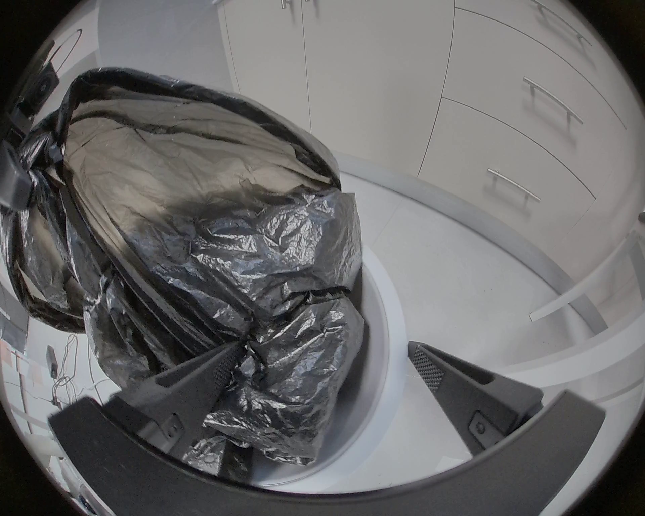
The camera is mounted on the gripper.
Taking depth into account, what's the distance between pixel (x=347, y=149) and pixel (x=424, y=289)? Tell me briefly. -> The actual distance between pixel (x=347, y=149) and pixel (x=424, y=289) is close to 474 mm.
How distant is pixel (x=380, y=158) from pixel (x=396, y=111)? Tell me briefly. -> Straight-line distance, pixel (x=396, y=111) to pixel (x=380, y=158): 147 mm.
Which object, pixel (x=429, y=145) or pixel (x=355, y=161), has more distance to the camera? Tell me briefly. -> Of the pair pixel (x=429, y=145) and pixel (x=355, y=161), the one farther out is pixel (x=355, y=161).
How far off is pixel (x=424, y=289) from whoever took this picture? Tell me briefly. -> Looking through the camera, pixel (x=424, y=289) is about 362 mm away.
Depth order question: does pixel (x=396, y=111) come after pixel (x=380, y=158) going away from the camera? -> nope
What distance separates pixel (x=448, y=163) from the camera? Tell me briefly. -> The estimated depth of pixel (x=448, y=163) from the camera is 347 mm.
